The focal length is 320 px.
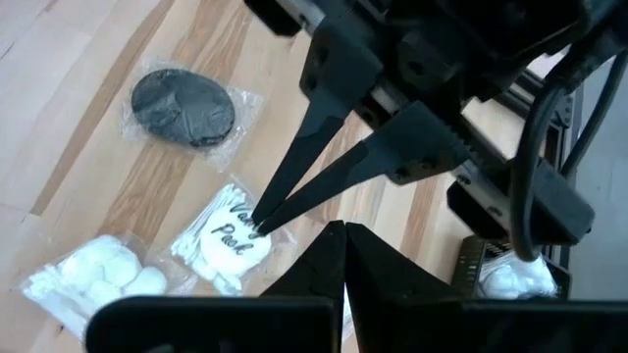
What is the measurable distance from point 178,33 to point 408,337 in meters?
0.376

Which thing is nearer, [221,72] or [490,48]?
[490,48]

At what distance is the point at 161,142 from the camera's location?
0.314 m

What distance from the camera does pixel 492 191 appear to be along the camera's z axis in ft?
0.457

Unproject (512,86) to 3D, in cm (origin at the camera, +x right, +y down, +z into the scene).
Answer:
(31.6, -14.6, 50.8)

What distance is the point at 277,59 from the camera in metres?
0.377

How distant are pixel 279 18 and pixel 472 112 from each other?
406 millimetres

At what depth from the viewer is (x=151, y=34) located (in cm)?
32.8

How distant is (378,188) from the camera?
1.305 ft

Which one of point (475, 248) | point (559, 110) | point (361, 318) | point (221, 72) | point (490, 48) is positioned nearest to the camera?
point (361, 318)

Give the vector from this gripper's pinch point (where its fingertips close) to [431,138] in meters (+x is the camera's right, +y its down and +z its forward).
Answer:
(0.033, -0.033, 0.011)

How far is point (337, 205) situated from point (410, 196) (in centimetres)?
10.7

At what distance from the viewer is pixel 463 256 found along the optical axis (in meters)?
0.411

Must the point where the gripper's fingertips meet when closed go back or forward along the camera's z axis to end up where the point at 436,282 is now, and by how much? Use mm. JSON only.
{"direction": "back", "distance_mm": 45}

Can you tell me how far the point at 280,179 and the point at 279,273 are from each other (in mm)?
232

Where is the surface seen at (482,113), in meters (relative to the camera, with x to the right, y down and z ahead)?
(0.258, -0.100, 0.491)

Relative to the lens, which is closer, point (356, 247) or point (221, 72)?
point (356, 247)

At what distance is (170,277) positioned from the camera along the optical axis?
29.6 centimetres

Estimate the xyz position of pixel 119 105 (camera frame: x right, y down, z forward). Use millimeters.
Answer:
(-190, -70, 306)

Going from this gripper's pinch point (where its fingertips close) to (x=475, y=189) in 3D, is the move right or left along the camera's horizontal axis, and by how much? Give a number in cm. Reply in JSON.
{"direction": "right", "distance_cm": 6.2}

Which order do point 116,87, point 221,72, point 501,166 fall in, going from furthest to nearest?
point 221,72, point 116,87, point 501,166

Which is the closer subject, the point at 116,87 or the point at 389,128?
the point at 389,128

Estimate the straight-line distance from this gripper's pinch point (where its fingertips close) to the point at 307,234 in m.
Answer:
0.249

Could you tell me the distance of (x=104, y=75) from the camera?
305 mm

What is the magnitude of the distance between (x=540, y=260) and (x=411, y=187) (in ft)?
0.580

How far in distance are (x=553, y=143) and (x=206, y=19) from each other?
0.558 m

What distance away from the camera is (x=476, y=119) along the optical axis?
485 mm
